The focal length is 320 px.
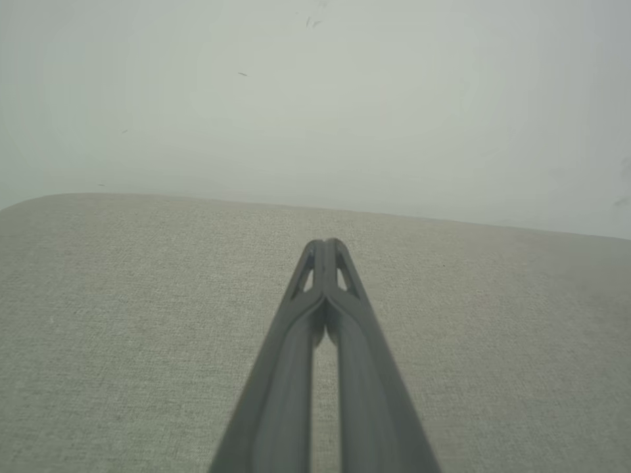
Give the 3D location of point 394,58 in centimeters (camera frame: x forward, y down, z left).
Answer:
(52.4, -29.9, -13.3)

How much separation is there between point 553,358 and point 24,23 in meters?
0.822

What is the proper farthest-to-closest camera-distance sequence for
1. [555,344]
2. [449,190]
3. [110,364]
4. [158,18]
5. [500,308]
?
[449,190] > [158,18] > [500,308] > [555,344] > [110,364]

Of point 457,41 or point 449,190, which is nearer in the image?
point 457,41

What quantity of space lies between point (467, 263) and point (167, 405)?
33.0 centimetres

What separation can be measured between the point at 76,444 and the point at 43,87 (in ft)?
1.994

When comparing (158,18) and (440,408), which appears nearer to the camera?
(440,408)

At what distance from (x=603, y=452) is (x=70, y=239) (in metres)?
0.499

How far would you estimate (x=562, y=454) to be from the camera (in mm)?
201

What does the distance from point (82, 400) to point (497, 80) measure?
0.691 metres

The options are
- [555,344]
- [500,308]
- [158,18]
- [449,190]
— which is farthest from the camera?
[449,190]

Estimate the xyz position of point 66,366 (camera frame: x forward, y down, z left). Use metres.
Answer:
(0.222, 0.087, 0.165)

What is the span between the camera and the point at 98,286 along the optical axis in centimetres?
28.9

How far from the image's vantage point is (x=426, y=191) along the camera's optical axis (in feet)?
2.126

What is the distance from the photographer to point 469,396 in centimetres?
22.9

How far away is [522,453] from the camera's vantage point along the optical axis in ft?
0.657

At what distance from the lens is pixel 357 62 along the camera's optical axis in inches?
20.73

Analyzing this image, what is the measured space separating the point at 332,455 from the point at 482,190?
0.614 metres

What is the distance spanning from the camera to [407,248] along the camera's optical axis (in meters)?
0.394

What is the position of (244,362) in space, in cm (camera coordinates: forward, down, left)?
(23.7, 9.0, 5.0)

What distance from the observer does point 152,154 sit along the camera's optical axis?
60.4 cm

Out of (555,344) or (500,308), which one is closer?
(555,344)

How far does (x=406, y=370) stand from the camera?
0.799ft
